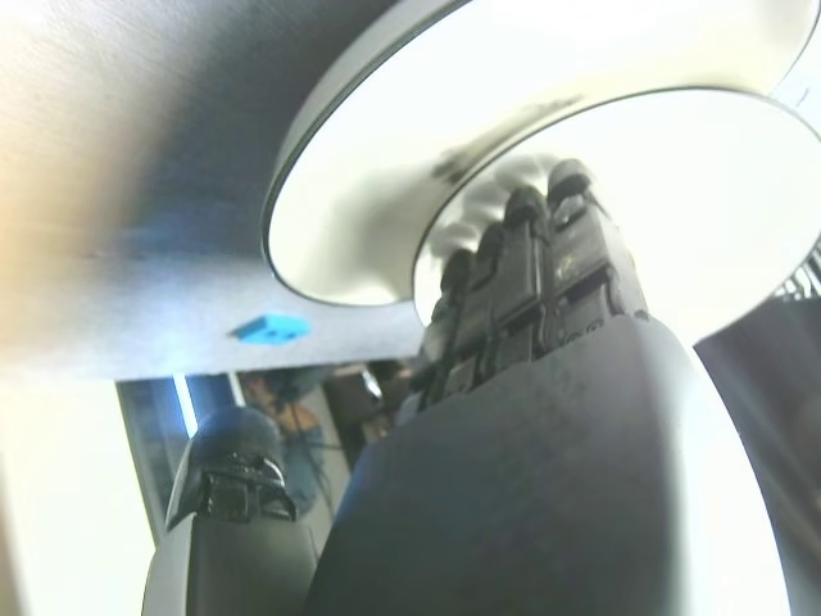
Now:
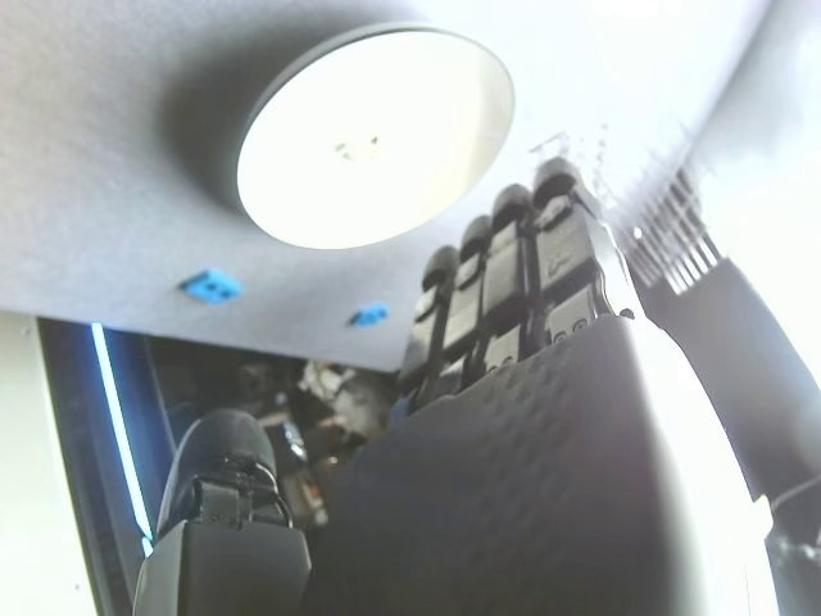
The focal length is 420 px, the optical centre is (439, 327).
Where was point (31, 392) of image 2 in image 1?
[102, 405]
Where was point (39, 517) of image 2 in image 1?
[116, 545]
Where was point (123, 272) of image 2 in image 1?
[156, 335]
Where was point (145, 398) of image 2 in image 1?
[221, 399]
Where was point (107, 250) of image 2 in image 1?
[123, 321]
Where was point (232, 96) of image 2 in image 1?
[267, 102]
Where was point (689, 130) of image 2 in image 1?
out of view
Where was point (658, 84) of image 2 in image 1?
out of view
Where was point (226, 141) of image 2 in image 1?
[267, 174]
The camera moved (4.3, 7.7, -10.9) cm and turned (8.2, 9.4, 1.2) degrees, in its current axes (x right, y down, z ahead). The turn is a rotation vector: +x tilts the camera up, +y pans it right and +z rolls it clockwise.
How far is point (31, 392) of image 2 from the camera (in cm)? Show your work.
Match in image 1: (102, 405)
Lens distortion: small
Without the rotation = (102, 405) rotated by (-8.2, -9.4, -1.2) degrees = (-47, 499)
Parallax in y = 499 − 392 = 107 px
Pixels from centre = 499 − 327 = 172 px
Depth = (focal length × move down − pixels from centre × move ahead) / parallax = (420 × 7.7 − 172 × (-10.9)) / 107 = (3234 − (-1874.8)) / 107 = 5108.8 / 107 = 47.7 cm
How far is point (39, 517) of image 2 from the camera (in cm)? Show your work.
Match in image 1: (116, 545)
Lens distortion: too large to triangulate
Depth ≈ 42.8 cm
